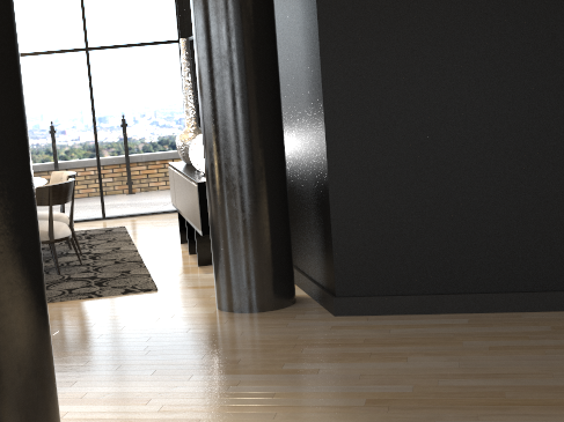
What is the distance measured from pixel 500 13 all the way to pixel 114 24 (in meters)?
6.71

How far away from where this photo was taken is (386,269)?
21.4 feet

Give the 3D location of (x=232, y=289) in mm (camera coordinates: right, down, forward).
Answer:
(-336, 530, 6854)

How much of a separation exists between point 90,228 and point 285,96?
4.74 metres

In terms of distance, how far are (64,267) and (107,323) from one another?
231 cm

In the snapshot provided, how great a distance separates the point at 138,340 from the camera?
20.7 ft

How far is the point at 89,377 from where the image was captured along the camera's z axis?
5559mm

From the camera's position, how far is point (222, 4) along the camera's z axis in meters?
6.57

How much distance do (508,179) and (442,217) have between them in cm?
45

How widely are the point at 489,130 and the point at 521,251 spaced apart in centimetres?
76

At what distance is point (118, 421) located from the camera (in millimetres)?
4800

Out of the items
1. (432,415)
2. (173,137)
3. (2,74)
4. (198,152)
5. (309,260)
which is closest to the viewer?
(2,74)

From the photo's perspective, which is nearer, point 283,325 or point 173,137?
point 283,325

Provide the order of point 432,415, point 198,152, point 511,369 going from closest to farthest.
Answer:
1. point 432,415
2. point 511,369
3. point 198,152

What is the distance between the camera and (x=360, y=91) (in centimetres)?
638

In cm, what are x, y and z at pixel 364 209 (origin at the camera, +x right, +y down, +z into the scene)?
(51, -1, 648)

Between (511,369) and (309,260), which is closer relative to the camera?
(511,369)

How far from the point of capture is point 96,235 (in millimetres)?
10839

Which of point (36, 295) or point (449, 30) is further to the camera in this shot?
point (449, 30)

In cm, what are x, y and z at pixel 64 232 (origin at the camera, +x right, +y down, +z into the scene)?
(-190, 19, 877)

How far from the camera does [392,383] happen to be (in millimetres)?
5139

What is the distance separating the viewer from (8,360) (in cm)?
317

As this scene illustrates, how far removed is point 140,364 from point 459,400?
1868mm
